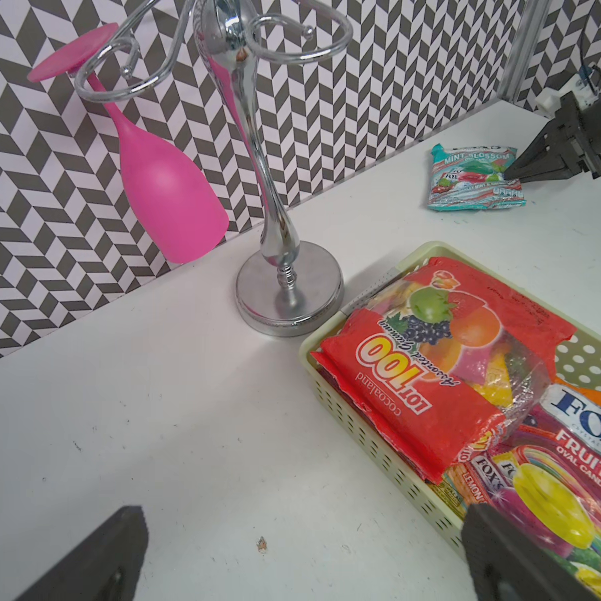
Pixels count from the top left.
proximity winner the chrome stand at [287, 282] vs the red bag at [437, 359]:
the red bag
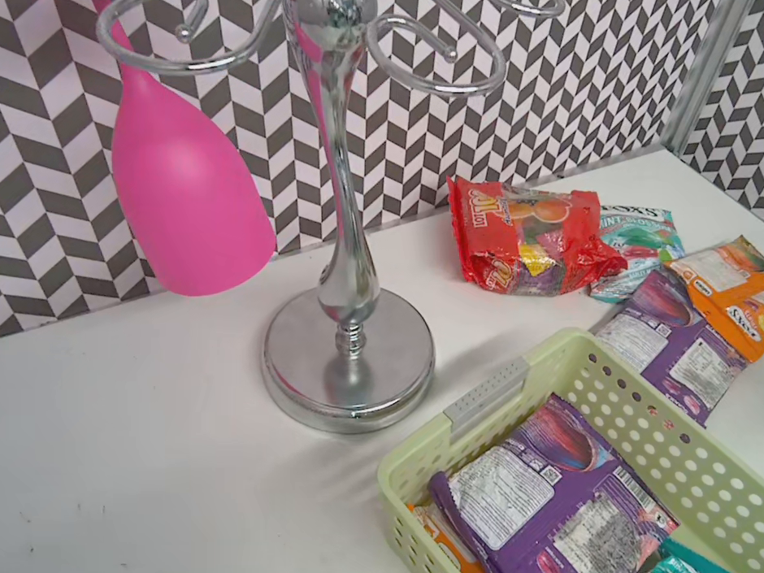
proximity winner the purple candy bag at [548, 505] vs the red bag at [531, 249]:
the purple candy bag
